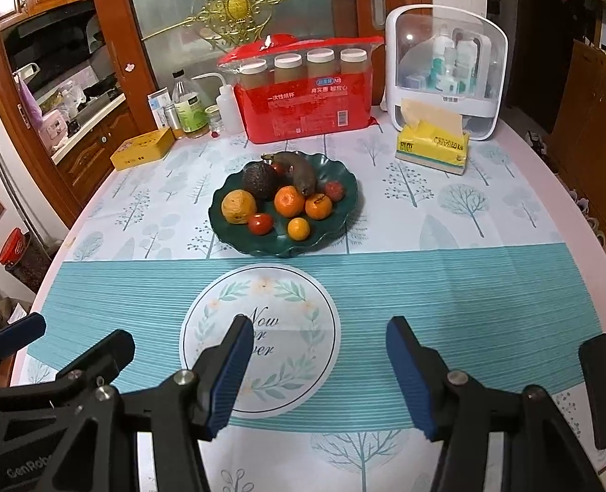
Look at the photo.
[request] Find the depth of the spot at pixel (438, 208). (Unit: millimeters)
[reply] 415 millimetres or so.
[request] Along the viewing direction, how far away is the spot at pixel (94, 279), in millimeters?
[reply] Looks like 424 millimetres.
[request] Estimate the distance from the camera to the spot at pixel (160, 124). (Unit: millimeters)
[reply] About 720 millimetres from the camera.
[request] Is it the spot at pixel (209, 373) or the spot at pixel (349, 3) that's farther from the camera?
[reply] The spot at pixel (349, 3) is the more distant one.
